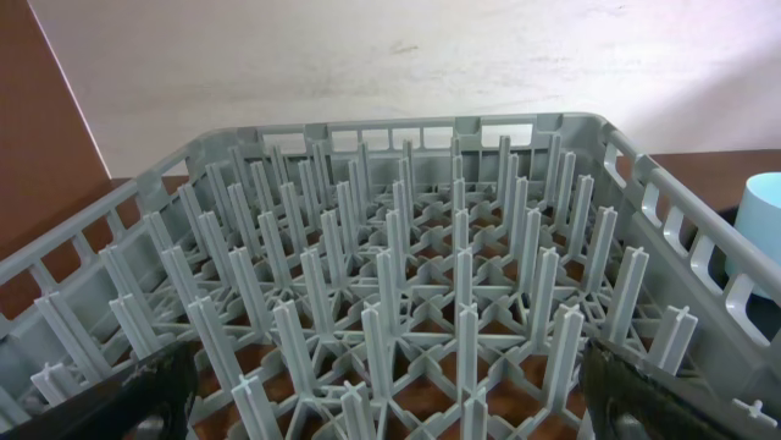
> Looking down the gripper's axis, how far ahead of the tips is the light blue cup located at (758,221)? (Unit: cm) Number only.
20.2
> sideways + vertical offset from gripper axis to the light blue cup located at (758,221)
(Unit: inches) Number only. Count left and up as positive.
(-11.2, -2.4)
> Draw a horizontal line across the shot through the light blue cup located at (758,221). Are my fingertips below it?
yes
